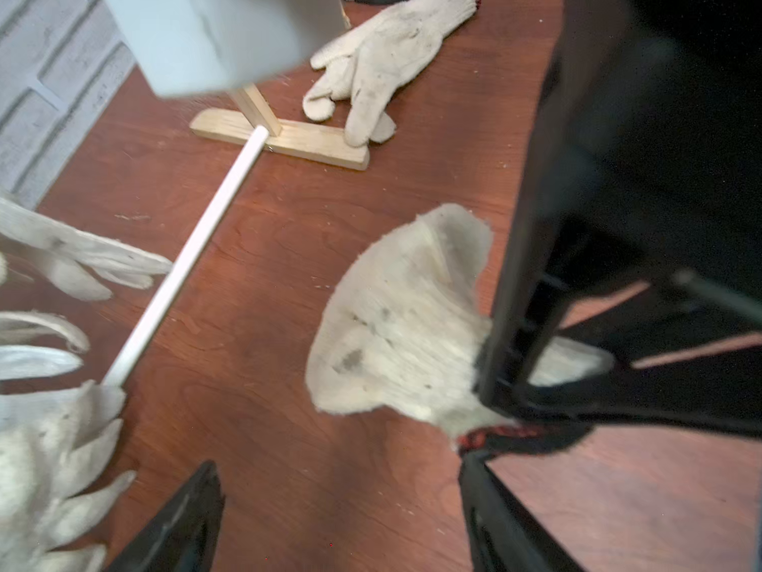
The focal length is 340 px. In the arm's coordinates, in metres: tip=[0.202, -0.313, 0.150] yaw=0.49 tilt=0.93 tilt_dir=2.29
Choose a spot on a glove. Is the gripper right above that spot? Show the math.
Glove: at (382, 53)
Going straight down, the gripper lands at: (408, 456)
Offset right in the image ≈ 0.006 m, after correcting for the viewing angle (in raw pixels, the point is left of the landing spot)
Offset up in the image ≈ 0.324 m
Image right, in the arm's axes = (cos(yaw), sin(yaw)) = (cos(0.49), sin(0.49)) = (0.882, 0.471)
Image up, in the arm's axes = (-sin(yaw), cos(yaw)) = (-0.471, 0.882)
Move = offset right · image right + offset up · image up = 0.006 · (0.882, 0.471) + 0.324 · (-0.471, 0.882) = (-0.147, 0.289) m
Target = tip + move = (0.202, -0.313) + (-0.147, 0.289) = (0.055, -0.024) m
Length of the move = √((-0.147)² + 0.289²) = 0.324 m
Lined up (within 0.02 m)? 0.324 ≥ 0.02, so no
